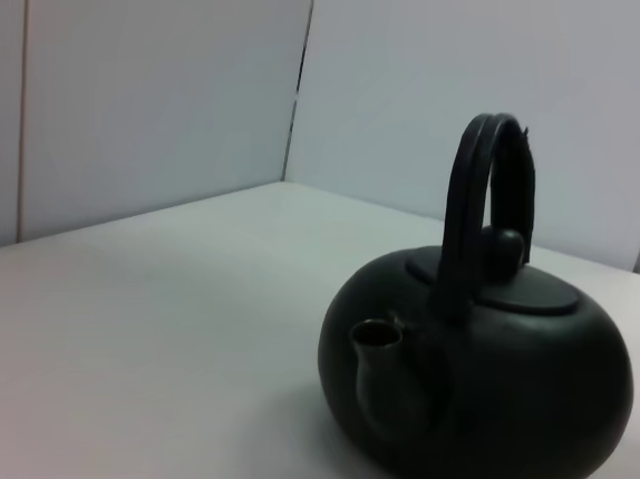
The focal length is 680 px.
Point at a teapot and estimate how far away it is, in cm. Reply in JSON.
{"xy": [485, 390], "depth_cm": 25.0}
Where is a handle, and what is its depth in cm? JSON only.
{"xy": [472, 211], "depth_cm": 25.3}
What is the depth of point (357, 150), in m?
0.788
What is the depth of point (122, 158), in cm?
56.7
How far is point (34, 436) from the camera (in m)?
0.285
